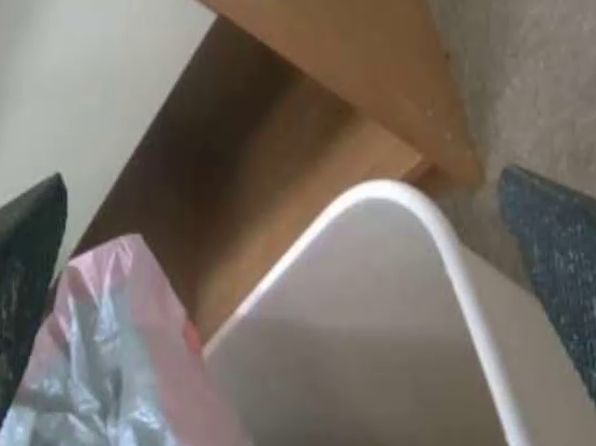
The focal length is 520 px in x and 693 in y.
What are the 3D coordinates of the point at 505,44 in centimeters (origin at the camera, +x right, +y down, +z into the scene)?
(19.3, -12.7, 50.8)

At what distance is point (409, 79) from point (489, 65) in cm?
9.7

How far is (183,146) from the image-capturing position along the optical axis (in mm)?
818

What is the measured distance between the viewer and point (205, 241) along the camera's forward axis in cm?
74.0

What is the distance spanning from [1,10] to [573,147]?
17.06 inches

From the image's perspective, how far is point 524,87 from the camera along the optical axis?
482 millimetres

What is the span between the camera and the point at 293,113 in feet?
2.127

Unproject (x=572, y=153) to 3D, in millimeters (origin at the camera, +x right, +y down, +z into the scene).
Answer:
(217, -42, 439)

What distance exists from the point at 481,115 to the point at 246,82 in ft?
1.178

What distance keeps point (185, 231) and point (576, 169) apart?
503 mm

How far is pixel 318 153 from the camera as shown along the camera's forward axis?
0.592 meters

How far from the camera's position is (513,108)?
0.486 m

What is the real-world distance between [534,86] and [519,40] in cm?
4.1

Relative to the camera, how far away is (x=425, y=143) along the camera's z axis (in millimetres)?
460

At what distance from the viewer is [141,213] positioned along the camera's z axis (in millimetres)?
716

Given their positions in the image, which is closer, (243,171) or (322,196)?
(322,196)

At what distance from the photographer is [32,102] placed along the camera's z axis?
0.364 meters

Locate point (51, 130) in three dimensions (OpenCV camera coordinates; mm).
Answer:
(-193, -54, 383)

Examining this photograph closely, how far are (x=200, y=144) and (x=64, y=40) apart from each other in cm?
49.1
